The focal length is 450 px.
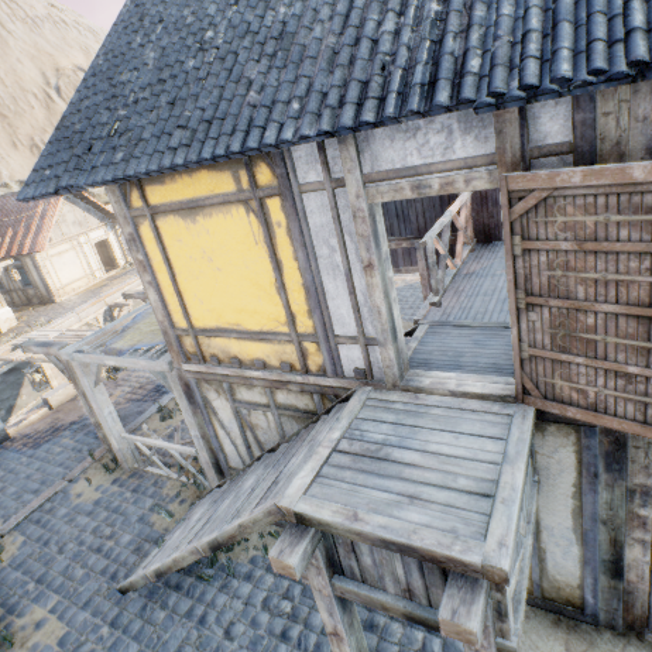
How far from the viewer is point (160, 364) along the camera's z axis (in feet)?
24.0

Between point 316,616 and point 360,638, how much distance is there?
1.81 m

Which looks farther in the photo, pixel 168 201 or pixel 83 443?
pixel 83 443

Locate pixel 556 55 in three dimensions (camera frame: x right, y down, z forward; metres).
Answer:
(1.42, -1.67, 2.68)

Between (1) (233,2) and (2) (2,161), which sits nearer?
(1) (233,2)

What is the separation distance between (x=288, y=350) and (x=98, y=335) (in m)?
5.29

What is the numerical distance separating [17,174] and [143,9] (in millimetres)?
67064

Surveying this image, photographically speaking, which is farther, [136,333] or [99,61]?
[136,333]

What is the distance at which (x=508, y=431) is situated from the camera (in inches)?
164

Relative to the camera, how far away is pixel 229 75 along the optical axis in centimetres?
457

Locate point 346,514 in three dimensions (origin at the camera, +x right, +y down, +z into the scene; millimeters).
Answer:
(165, 1496, 3734)

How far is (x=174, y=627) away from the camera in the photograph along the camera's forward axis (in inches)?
260

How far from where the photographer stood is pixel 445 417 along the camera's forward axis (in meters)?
4.54

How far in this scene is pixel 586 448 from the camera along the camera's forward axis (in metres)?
4.39

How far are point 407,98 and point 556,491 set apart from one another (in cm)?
418

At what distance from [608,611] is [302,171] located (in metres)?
5.87

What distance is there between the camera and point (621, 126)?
312cm

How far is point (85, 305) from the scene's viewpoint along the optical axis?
22542 mm

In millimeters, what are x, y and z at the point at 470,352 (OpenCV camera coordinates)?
(1817, 306, 5700)

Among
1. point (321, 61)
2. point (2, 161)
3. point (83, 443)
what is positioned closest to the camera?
point (321, 61)

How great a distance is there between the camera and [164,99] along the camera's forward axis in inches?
198

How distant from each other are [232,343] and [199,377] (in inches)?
38.9

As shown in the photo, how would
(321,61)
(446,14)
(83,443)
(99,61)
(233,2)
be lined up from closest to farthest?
(446,14), (321,61), (233,2), (99,61), (83,443)
